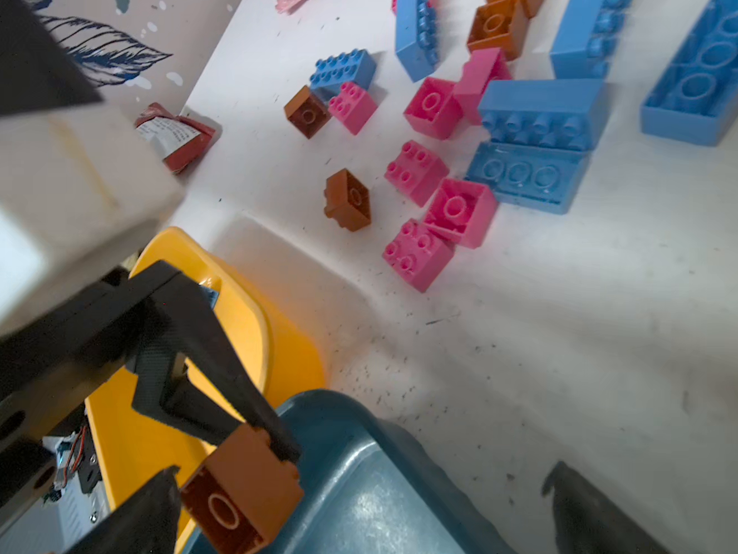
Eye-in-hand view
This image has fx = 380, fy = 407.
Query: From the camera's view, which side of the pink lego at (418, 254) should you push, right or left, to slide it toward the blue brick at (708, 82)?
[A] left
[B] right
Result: A
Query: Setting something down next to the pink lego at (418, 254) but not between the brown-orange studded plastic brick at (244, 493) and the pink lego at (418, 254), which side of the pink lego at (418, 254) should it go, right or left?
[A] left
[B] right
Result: B
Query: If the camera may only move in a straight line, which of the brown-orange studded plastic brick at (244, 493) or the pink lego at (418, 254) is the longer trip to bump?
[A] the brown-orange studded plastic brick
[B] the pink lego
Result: B
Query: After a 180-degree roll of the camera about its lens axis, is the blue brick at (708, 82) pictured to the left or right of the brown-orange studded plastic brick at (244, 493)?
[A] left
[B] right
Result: A
